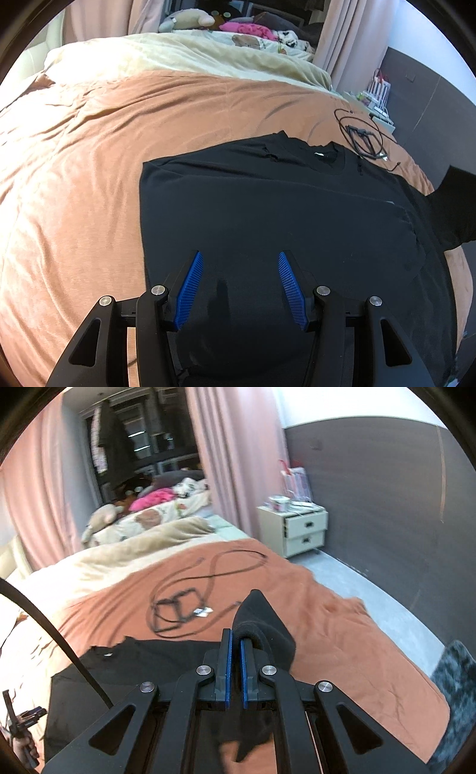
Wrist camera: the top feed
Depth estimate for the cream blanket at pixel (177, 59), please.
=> About 50.4 cm from the camera.
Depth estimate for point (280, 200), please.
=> About 23.7 cm from the camera.
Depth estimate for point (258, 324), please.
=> About 13.0 cm from the camera.
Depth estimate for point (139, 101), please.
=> About 33.6 cm from the camera.
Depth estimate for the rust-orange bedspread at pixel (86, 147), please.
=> About 25.2 cm from the camera.
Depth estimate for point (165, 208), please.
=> About 19.9 cm from the camera.
